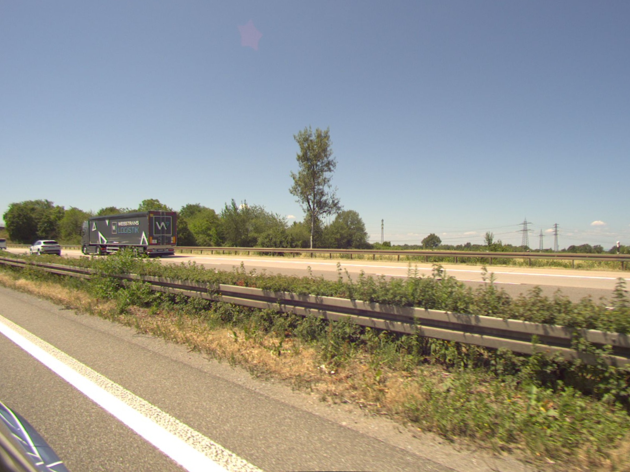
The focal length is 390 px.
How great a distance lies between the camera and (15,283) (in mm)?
14023

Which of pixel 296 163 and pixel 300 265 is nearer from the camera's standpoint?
pixel 300 265

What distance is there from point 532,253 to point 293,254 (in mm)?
18204

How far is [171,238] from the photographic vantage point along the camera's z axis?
1313 inches

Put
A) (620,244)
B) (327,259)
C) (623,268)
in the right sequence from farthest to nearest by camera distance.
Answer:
(327,259)
(623,268)
(620,244)

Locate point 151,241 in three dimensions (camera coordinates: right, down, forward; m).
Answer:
(-13.72, 0.46, 33.75)

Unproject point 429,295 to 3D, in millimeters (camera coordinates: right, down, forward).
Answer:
(3218, 1619, 10834)

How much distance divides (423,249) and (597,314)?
969 inches

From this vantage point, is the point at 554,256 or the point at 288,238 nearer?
the point at 554,256

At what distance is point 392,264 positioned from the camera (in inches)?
931

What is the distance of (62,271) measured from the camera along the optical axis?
42.3 ft

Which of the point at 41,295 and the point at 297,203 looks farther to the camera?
the point at 297,203

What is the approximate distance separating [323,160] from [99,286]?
24948 millimetres

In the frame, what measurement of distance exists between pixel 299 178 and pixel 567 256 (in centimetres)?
2185

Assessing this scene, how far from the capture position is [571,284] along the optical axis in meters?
12.7

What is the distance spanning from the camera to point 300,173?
3745 cm

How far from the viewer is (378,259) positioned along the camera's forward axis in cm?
2876

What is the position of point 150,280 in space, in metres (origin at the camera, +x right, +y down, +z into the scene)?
(-3.43, 0.90, 8.40)

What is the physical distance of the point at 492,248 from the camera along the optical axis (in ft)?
77.9

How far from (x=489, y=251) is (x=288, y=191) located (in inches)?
687

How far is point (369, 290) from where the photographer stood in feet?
40.3

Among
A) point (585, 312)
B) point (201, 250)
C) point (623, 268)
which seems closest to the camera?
point (585, 312)

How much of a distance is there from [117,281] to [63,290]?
254 centimetres
